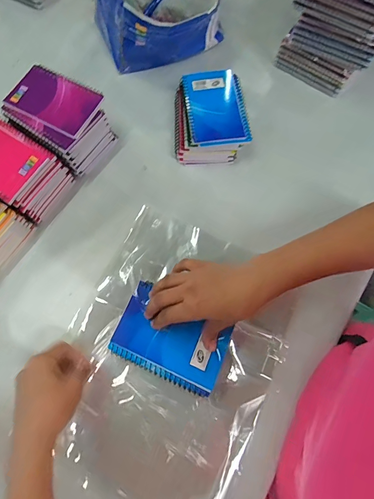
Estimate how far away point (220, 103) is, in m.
0.526
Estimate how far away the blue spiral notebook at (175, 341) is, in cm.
40.9
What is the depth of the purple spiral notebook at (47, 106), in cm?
49.3
